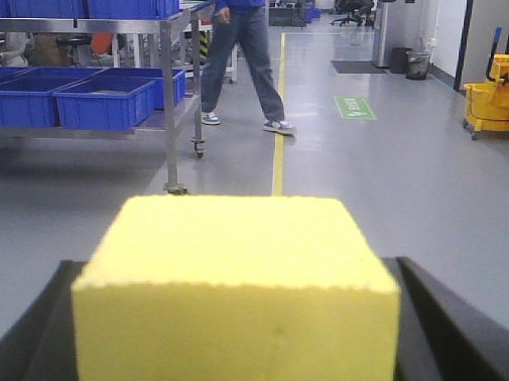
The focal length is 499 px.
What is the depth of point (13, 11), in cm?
216.9
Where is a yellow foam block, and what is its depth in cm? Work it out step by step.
Location: (235, 305)
Edge pixels: (72, 305), (399, 305)
Span in the image = 399 - 72 = 327 px
Actual span ≈ 4.8 cm
Depth = focal length * actual span / span in the image = 499 * 4.8 / 327 = 7.3 cm
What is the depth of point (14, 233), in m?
2.13
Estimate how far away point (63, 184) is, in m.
2.61
